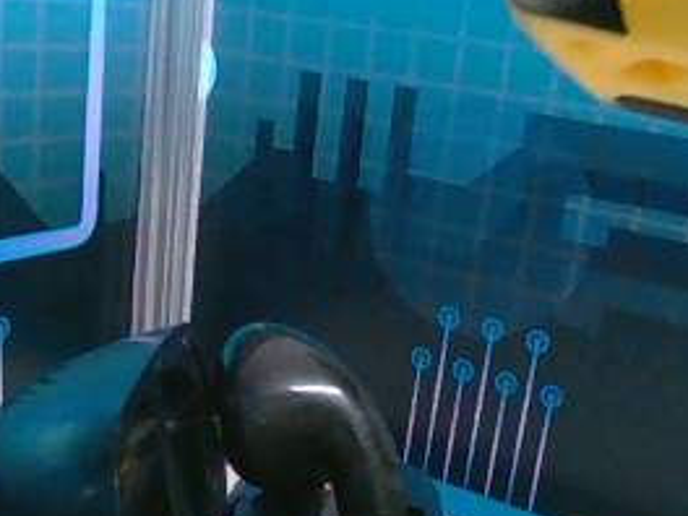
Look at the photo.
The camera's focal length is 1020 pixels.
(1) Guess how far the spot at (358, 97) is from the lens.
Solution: 81 centimeters.
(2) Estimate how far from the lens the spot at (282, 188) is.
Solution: 86 centimeters.
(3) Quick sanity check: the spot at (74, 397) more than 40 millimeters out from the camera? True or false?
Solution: True.
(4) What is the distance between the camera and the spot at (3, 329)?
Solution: 79 centimeters.
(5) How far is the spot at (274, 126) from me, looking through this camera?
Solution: 85 centimeters.
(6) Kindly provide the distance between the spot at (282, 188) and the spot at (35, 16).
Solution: 24 centimeters.
